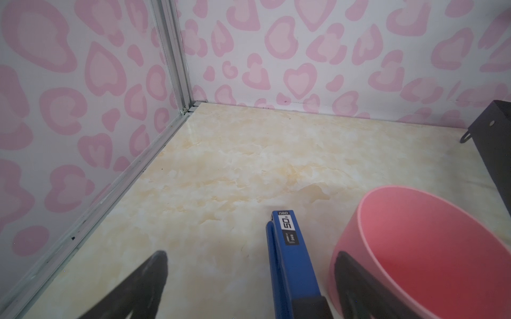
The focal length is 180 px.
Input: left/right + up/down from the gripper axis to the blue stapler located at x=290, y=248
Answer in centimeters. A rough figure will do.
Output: right 4 and down 5
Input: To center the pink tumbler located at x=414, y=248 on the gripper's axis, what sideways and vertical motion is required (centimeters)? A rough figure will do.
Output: right 14 and down 4
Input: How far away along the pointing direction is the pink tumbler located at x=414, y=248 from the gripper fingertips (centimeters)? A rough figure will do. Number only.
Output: 4
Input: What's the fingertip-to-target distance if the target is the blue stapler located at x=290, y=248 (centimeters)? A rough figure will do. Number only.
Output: 8
